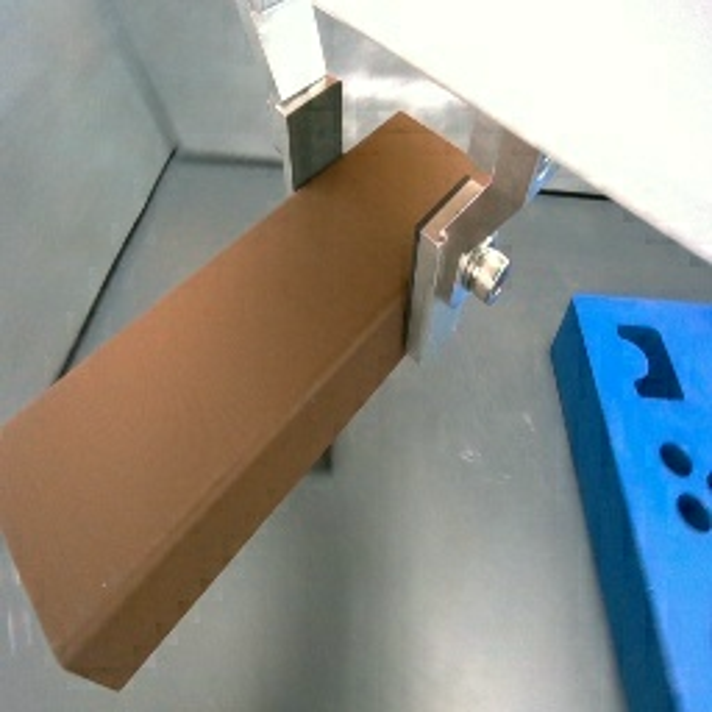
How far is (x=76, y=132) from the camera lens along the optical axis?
0.425 m

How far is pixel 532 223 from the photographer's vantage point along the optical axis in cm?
45.7

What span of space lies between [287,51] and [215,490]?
9.3cm

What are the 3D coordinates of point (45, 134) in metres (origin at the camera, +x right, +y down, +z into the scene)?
(-0.282, -0.155, 0.401)

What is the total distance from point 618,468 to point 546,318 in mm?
151

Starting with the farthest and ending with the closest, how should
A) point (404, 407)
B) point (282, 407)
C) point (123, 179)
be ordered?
point (123, 179)
point (404, 407)
point (282, 407)

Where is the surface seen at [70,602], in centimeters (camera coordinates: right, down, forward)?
(-5.1, 3.4, 7.9)

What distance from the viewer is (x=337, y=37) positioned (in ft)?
1.596

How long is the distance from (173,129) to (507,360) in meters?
0.419

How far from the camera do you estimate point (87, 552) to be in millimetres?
83

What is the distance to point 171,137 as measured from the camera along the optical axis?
50.8 cm

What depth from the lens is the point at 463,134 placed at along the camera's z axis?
0.480 metres

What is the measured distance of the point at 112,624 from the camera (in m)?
0.080

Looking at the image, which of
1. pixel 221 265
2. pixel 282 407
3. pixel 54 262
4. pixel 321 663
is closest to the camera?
pixel 282 407

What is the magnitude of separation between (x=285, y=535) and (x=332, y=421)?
19.4 cm

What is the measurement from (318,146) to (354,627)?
215 millimetres

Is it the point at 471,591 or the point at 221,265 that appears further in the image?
the point at 471,591

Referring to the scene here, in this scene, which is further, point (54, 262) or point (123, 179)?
point (123, 179)

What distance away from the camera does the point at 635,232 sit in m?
0.451

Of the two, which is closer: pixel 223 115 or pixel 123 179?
pixel 123 179

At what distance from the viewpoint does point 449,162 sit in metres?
0.145

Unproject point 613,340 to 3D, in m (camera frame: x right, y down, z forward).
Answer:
(0.191, -0.008, 0.310)

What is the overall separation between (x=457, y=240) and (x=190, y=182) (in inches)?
17.83
